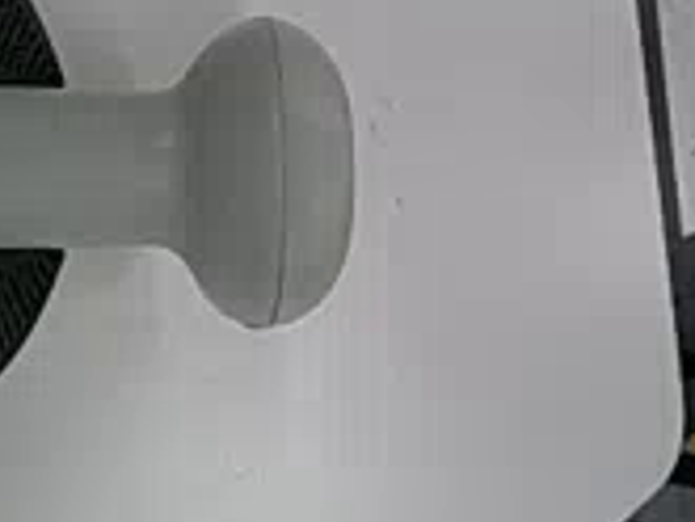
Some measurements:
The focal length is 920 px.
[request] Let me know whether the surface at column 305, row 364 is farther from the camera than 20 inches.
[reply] No
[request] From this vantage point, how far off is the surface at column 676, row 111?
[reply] Estimated at 88.5 inches.
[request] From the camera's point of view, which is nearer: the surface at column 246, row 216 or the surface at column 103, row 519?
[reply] Closer: the surface at column 246, row 216
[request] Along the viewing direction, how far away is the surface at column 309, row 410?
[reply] The depth is 12.2 inches.
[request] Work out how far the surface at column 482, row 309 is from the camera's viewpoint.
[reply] The camera is 14.9 inches from the surface at column 482, row 309.
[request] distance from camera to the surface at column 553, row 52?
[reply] Depth: 16.4 inches.
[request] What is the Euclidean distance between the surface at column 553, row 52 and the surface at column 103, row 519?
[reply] That's roughly 11.2 inches.
